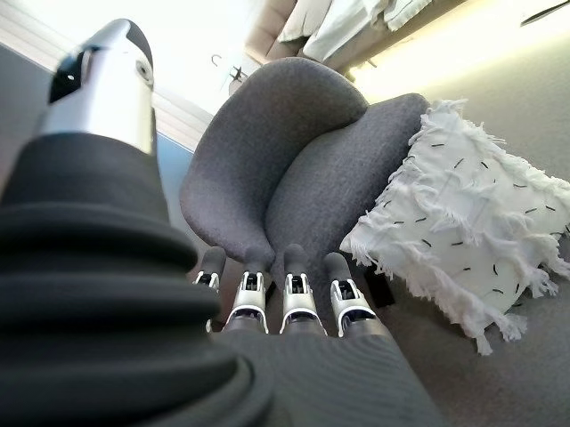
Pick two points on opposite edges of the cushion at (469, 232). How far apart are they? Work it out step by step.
Real size ≈ 36.9 cm
Edges: (422, 297), (523, 159)
Size in the image = √((523 − 422)² + (297 − 159)²) = 171 px
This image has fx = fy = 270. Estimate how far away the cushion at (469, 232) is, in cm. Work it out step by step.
Depth = focal length × real size / size in the image = 270 × 36.9 / 171 = 58.3 cm
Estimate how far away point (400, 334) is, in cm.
83.9
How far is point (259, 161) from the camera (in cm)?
123.8
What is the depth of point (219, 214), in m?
1.024
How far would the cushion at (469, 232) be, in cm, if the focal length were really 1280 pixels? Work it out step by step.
Depth = focal length × real size / size in the image = 1280 × 36.9 / 171 = 276.2 cm
